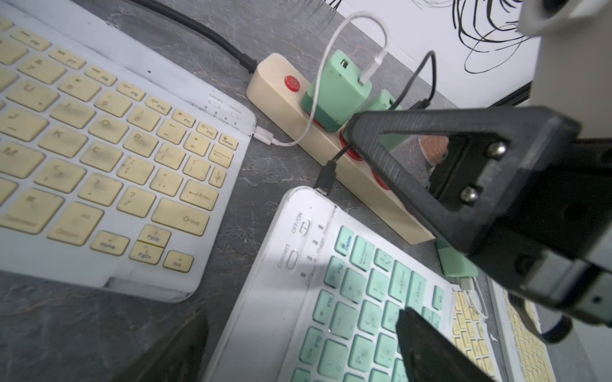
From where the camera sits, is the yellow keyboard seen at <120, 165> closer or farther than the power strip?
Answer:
Closer.
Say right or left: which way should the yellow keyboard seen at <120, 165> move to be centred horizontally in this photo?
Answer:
Right.
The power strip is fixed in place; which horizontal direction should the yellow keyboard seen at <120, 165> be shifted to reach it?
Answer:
Right.
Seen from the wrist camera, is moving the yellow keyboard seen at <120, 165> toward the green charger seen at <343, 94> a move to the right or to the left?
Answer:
Right.
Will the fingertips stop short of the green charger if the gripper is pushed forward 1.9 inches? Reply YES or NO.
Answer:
YES.
